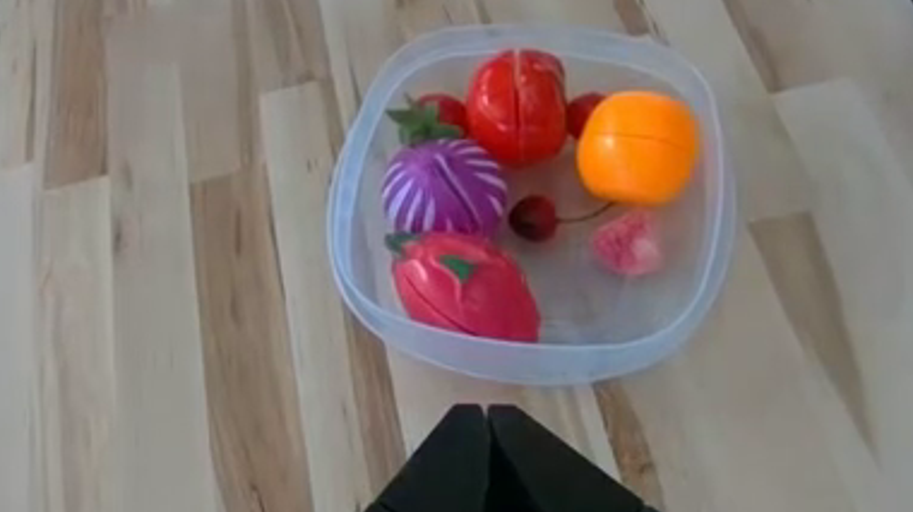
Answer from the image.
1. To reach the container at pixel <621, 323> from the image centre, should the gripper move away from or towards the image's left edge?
away from
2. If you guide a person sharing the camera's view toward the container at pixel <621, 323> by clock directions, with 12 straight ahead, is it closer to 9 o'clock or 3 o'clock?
3 o'clock
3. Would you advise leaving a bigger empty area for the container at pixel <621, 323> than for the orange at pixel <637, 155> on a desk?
yes
